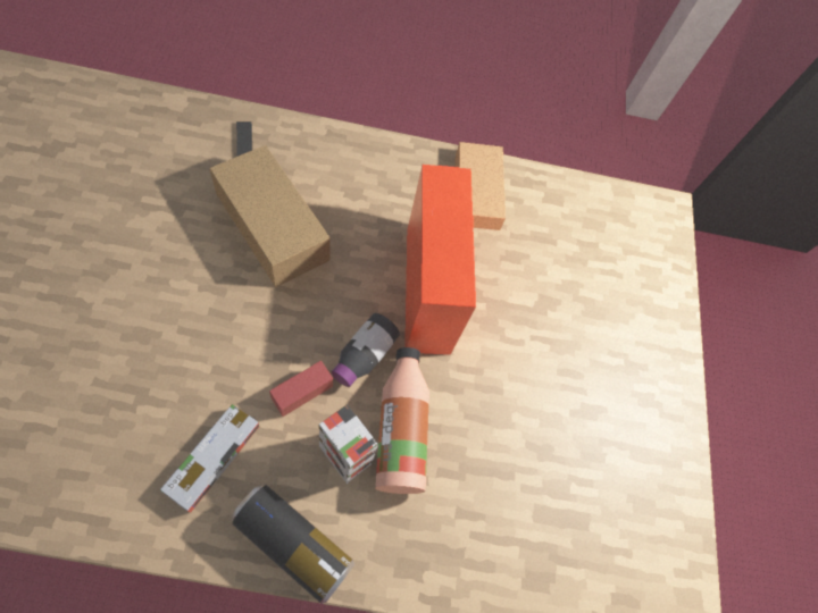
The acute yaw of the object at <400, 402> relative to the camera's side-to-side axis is 87 deg.
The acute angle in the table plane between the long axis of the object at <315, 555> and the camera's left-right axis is 38 deg.
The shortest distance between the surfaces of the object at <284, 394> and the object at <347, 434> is 5 centimetres.
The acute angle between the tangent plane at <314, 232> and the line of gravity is 90 deg.
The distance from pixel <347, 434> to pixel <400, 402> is 10 centimetres.
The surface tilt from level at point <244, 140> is 0 deg.
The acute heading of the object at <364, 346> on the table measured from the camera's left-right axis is 54 deg.
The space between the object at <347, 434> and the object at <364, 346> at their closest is 5 centimetres.
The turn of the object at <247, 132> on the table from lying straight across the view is 83 deg.
